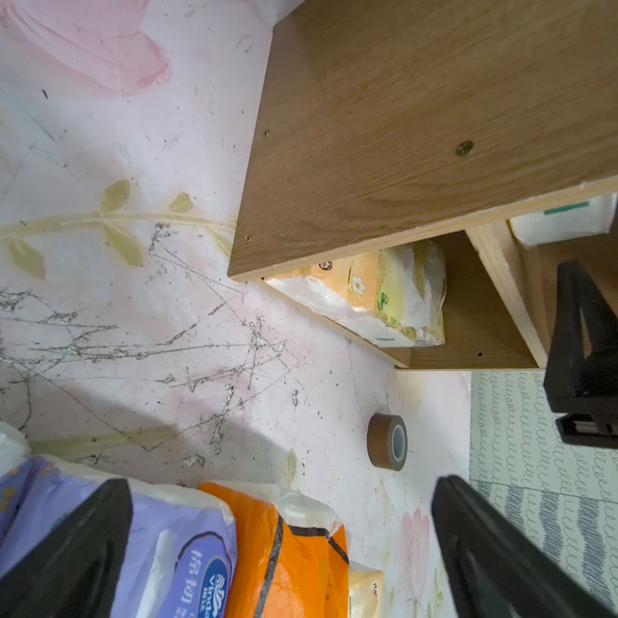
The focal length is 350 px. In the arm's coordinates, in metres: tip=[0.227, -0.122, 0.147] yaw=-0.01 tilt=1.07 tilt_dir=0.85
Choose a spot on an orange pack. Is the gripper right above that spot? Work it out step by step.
Orange pack: pixel (290, 578)
Where the gripper would land: (83, 452)
Error right in the picture: about 0.079 m
Error up in the picture: about -0.058 m
Picture right, in the arm's axes = (cos(yaw), sin(yaw)) = (cos(-0.01), sin(-0.01)) = (1.000, -0.010)
Picture up, in the arm's axes = (-sin(yaw), cos(yaw)) = (0.010, 1.000)
Move = error right * picture right + error up * picture up = 0.079 * (1.000, -0.010) + (-0.058) * (0.010, 1.000) = (0.078, -0.059) m
Target = tip + move = (0.227, -0.122) + (0.078, -0.059) = (0.305, -0.181) m
Distance to move = sqrt(0.078^2 + (-0.059)^2) = 0.098 m
Lined up (within 0.02 m)? 0.098 >= 0.02, so no
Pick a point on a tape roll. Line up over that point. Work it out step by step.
Tape roll: pixel (387, 428)
Where the gripper would land: (83, 452)
Error right in the picture: about 0.312 m
Error up in the picture: about -0.005 m, after correcting for the viewing angle (in raw pixels, the point is above the landing spot)
Picture right, in the arm's axes = (cos(yaw), sin(yaw)) = (cos(-0.01), sin(-0.01)) = (1.000, -0.010)
Picture up, in the arm's axes = (-sin(yaw), cos(yaw)) = (0.010, 1.000)
Move = error right * picture right + error up * picture up = 0.312 * (1.000, -0.010) + (-0.005) * (0.010, 1.000) = (0.312, -0.008) m
Target = tip + move = (0.227, -0.122) + (0.312, -0.008) = (0.539, -0.130) m
Distance to move = sqrt(0.312^2 + (-0.008)^2) = 0.312 m
Lined up before the move (within 0.02 m)? 0.312 >= 0.02, so no
